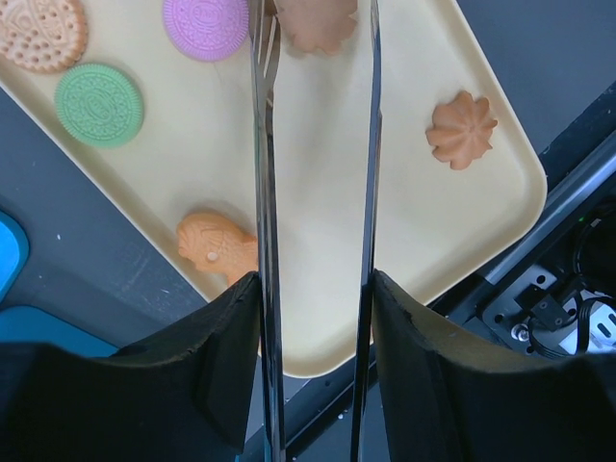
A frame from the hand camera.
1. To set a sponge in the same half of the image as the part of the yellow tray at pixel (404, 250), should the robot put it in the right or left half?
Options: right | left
right
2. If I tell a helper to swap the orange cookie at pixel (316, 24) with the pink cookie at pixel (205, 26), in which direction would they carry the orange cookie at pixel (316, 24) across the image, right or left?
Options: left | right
left
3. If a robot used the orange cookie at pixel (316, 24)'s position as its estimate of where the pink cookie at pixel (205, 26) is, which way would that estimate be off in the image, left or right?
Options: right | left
right
